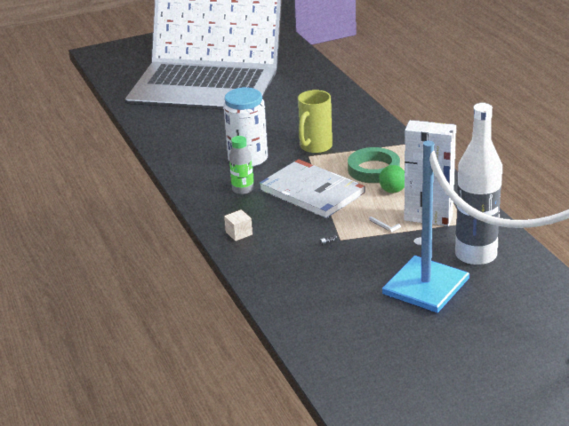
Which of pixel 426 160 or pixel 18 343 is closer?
pixel 426 160

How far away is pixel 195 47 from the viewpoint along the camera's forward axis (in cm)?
286.2

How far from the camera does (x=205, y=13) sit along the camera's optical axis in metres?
2.851

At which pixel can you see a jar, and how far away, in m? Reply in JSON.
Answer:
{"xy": [246, 122], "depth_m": 2.376}

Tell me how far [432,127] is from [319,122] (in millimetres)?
370

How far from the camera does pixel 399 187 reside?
7.529 ft

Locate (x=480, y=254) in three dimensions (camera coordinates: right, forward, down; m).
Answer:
(0.355, 2.087, 0.075)

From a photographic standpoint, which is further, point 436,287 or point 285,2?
point 285,2

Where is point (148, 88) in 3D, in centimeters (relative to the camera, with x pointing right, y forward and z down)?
(-32.4, 276.0, -29.9)

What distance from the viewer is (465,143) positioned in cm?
411.6

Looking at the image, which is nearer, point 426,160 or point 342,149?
point 426,160

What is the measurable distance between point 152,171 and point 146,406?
2.704 ft

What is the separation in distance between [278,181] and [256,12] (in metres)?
0.640

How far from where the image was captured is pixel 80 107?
4.504m

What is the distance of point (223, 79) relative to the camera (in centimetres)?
277.9

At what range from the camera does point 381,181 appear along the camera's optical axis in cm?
229.9

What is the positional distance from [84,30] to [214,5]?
244.0 cm

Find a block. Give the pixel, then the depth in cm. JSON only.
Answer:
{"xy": [238, 224], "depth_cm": 218.9}

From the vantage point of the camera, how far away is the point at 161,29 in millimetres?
2878
